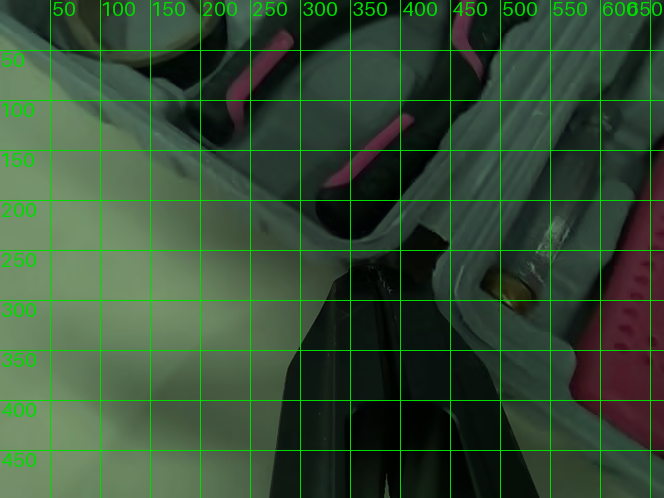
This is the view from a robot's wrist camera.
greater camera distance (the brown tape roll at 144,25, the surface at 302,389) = The brown tape roll at 144,25.
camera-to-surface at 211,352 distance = 0.090 m.
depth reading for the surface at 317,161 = 0.102 m.
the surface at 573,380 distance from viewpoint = 0.084 m.
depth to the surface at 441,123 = 0.102 m.
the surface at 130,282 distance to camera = 0.094 m.
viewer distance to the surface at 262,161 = 0.101 m.
